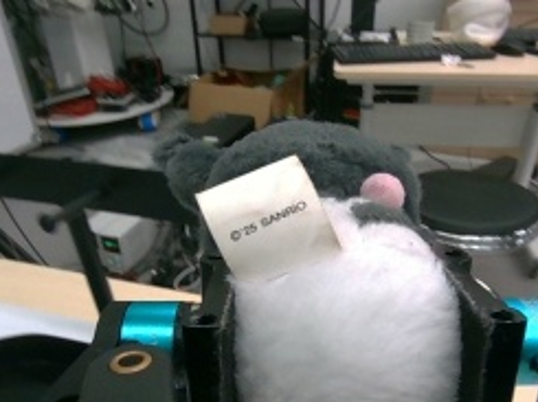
Question: If the image were flipped top-to-bottom, would the paper tag near (262, 214) lie to the left or right of the plush toy?
Answer: left

Question: After rotating this photo by 360 degrees, is the paper tag near (262, 214) to the left or right of the plush toy?
Answer: left

Question: Is the left half of the image free of the part of the black keyboard near (350, 51)?
Answer: yes

Question: Reading the picture as a north-up map, is the plush toy further north than the paper tag near (262, 214)?
Answer: no

